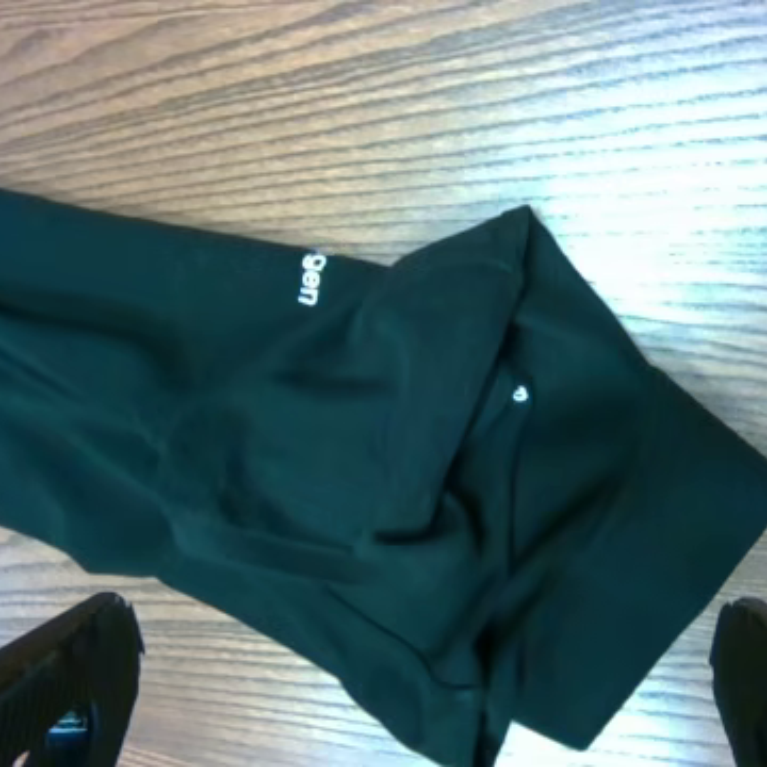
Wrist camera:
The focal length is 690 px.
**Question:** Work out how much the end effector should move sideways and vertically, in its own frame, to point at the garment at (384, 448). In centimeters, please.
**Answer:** Move the gripper 1.9 centimeters left and 8.3 centimeters down.

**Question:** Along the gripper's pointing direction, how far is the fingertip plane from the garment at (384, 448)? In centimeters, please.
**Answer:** 19.3 centimeters along the approach axis.

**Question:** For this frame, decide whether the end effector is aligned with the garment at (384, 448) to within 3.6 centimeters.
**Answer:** no

